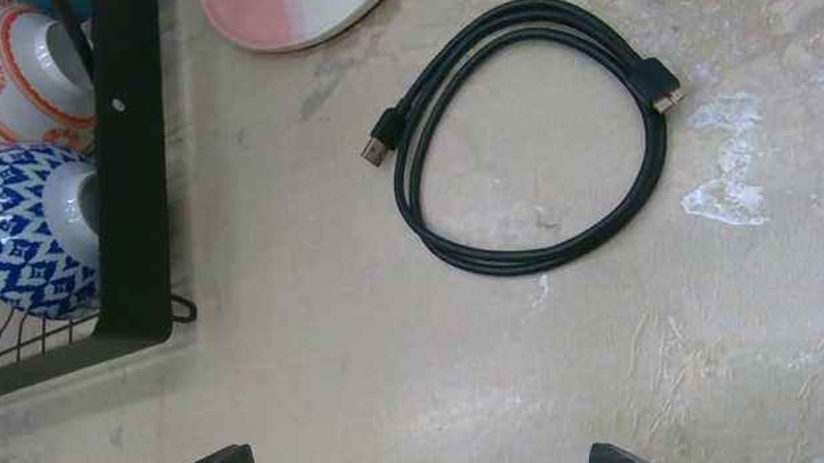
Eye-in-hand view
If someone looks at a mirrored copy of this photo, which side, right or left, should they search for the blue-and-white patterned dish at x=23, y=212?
right
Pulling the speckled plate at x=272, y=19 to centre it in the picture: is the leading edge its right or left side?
right
